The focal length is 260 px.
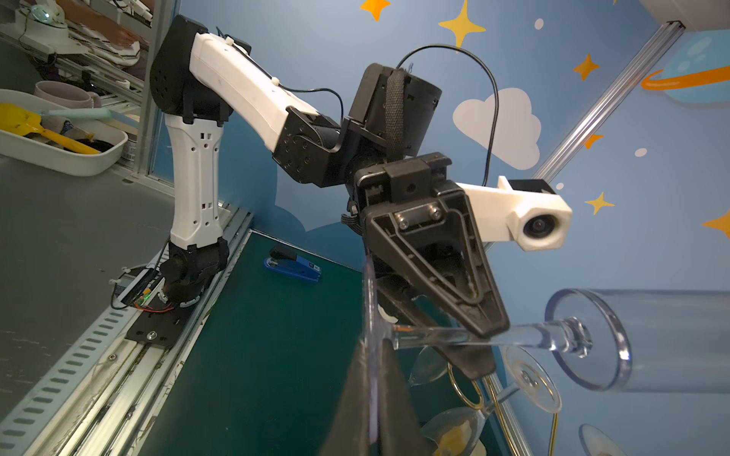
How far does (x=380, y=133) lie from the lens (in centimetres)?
21.8

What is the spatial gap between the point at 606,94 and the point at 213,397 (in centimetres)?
109.6

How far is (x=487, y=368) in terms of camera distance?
0.419 feet

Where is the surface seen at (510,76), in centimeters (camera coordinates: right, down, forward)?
(36.8, -31.7, 66.0)

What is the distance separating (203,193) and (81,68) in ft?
3.05

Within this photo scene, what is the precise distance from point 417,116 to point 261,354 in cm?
50.8

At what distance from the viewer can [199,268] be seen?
0.43m

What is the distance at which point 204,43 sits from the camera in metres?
0.30

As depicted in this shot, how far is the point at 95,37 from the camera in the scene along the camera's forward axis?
0.95 metres

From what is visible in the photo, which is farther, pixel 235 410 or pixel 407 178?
pixel 235 410

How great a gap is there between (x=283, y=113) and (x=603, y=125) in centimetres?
85.4

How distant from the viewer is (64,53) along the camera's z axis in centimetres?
84.7

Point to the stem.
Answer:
(434, 335)

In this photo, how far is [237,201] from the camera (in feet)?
2.54

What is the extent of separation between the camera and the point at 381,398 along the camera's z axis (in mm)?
67

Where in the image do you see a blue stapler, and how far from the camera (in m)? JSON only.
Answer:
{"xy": [294, 265], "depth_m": 0.670}

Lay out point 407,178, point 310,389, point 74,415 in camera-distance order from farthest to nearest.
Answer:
point 310,389 → point 74,415 → point 407,178

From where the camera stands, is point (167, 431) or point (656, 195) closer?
point (167, 431)

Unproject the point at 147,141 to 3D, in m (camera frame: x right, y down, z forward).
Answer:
(-0.554, -0.155, 0.643)
